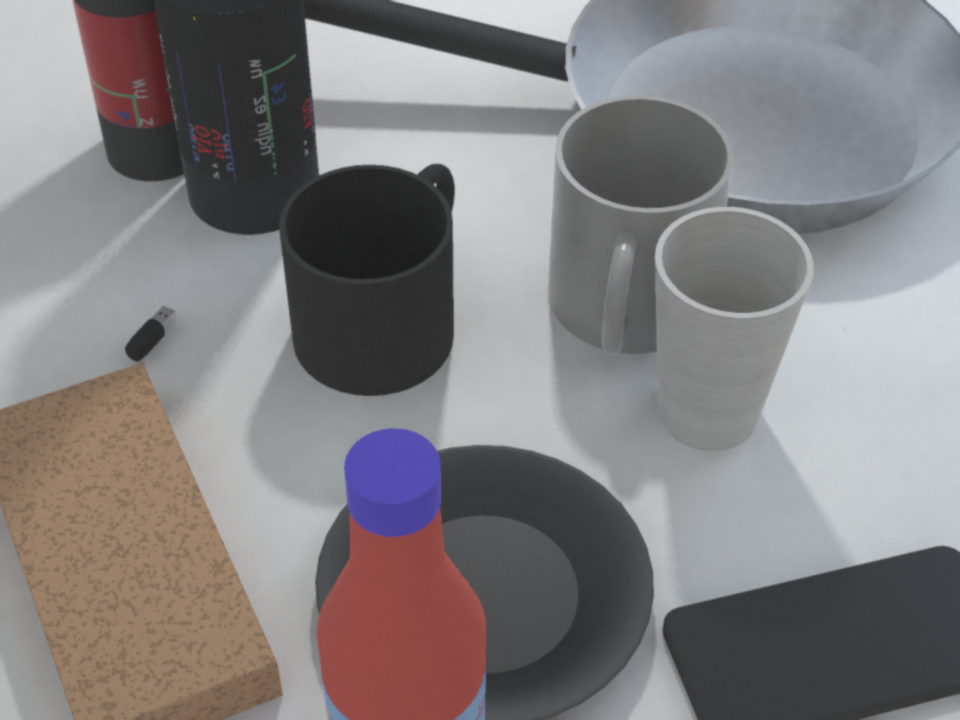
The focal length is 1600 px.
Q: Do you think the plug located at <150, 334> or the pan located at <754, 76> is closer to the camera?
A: The plug is nearer the lens.
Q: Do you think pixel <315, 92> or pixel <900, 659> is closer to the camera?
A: Pixel <900, 659> is nearer the lens.
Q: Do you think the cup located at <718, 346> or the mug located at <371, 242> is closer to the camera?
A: The cup is nearer the lens.
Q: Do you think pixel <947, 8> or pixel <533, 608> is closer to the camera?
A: Pixel <533, 608> is nearer the lens.
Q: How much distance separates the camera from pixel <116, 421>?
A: 77.2 cm or so.
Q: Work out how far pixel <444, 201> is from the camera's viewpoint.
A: 79.9 cm from the camera.
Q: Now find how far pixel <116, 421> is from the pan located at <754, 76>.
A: roughly 45.7 cm
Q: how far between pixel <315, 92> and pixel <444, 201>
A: It comes to 22.0 cm.
